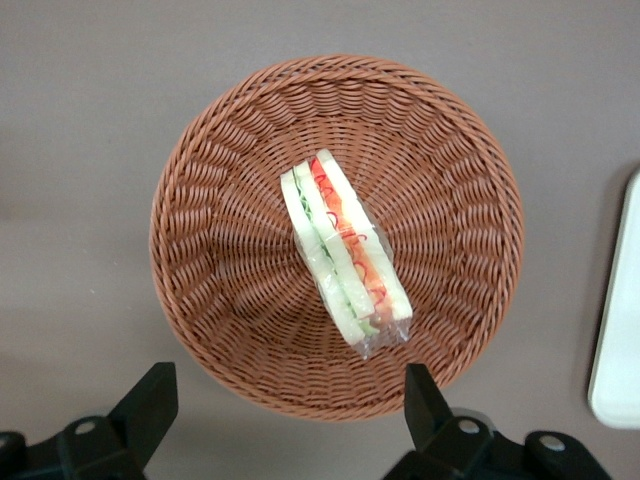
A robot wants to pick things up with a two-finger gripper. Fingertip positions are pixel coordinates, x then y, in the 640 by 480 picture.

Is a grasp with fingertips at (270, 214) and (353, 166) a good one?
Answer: No

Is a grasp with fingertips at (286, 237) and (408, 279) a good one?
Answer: No

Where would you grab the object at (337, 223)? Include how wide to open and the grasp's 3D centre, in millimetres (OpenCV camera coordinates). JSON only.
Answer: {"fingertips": [[296, 295], [401, 220]], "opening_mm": 87, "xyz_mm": [17, 9, 262]}

